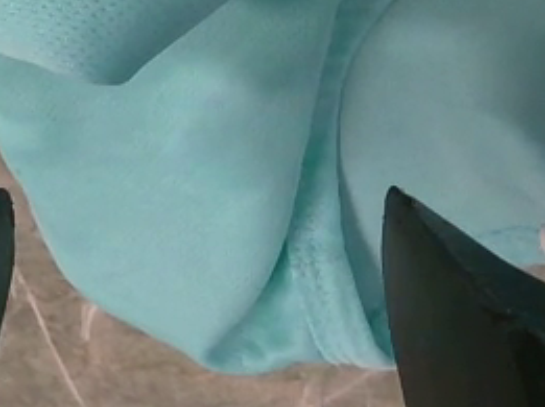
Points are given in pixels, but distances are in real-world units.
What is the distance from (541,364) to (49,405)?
10.33 inches

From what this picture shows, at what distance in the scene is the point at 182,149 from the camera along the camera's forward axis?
0.184m

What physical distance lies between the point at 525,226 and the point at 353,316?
51 mm

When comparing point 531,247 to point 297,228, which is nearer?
point 531,247

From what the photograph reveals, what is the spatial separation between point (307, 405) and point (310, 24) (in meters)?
0.136

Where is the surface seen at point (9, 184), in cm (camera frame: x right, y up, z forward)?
(-8.1, 0.6, 24.9)

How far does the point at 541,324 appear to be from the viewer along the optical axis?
0.294 feet

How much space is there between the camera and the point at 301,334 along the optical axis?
0.217 meters

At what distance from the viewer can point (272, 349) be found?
0.725 ft

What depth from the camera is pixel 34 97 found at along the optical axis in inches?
7.42

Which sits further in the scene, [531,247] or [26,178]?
[26,178]

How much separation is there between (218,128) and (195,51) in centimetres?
1.9

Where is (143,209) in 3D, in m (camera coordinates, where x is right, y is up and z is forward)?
(-0.032, -0.001, 0.202)

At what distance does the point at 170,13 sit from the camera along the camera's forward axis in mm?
124

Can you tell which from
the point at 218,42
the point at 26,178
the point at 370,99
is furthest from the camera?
the point at 26,178

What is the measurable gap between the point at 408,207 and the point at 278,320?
0.290ft

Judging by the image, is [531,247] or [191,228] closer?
[531,247]

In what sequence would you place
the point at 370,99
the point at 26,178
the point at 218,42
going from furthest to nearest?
the point at 26,178 → the point at 370,99 → the point at 218,42

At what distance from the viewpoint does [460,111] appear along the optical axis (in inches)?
6.81

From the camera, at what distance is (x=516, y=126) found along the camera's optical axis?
16.0 cm

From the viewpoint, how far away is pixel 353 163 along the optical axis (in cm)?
19.7

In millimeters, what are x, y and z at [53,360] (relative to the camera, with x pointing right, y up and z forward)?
(-78, -55, 292)

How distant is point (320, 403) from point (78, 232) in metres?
0.089
